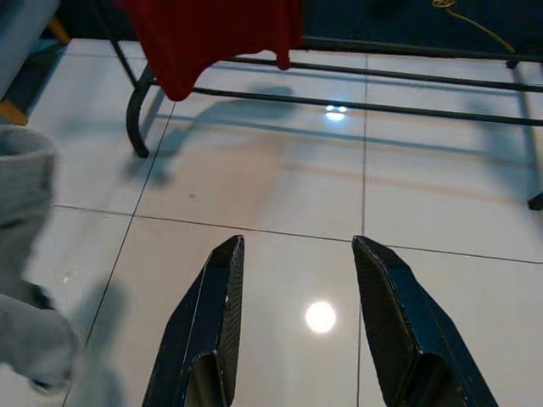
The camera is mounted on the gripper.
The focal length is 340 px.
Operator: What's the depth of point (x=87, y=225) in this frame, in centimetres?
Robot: roughly 79.1 cm
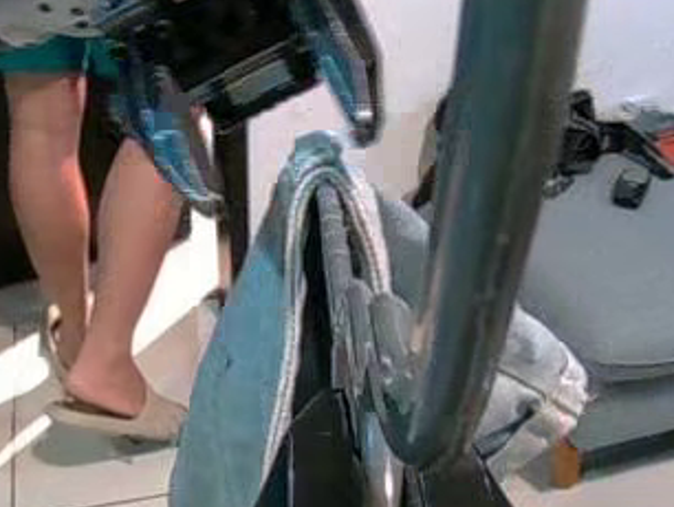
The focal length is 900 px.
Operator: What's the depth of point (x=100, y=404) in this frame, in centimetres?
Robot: roughly 123.4 cm
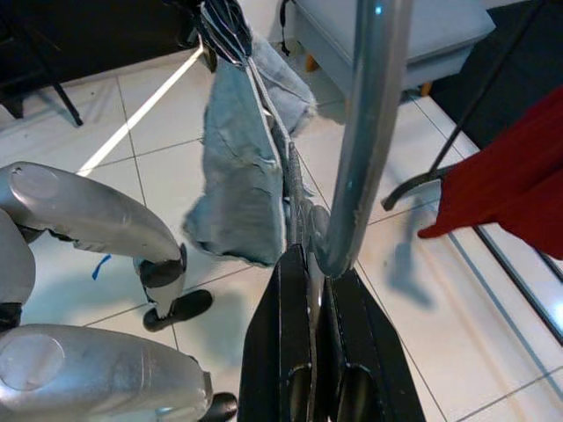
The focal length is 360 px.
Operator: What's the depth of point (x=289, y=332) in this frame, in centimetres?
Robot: roughly 6.9 cm
